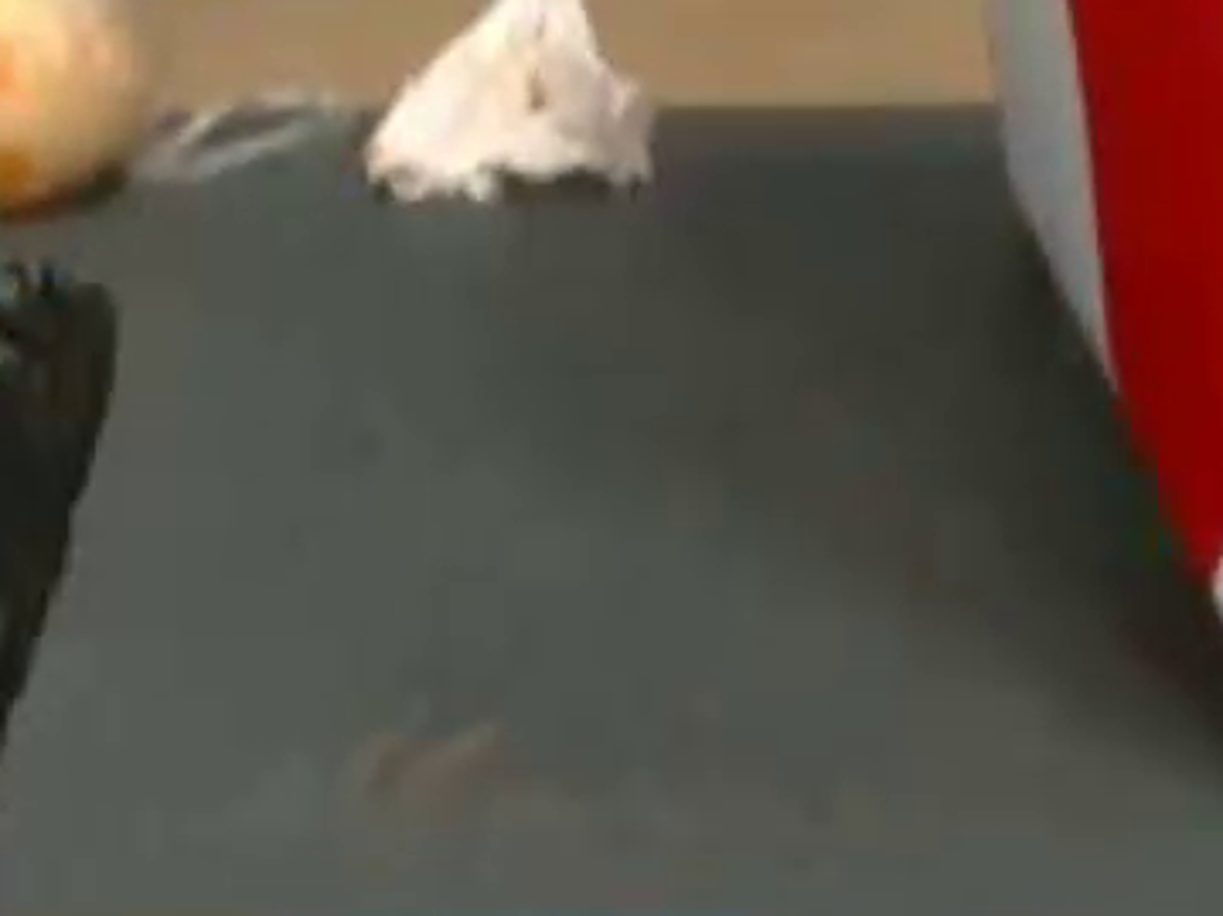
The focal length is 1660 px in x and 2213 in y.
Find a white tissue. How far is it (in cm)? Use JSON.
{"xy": [516, 103], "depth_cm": 59.4}
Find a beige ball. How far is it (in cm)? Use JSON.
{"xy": [39, 103], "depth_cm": 55.4}
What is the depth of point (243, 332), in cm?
48.0
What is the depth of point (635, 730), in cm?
32.7
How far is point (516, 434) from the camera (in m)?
0.423
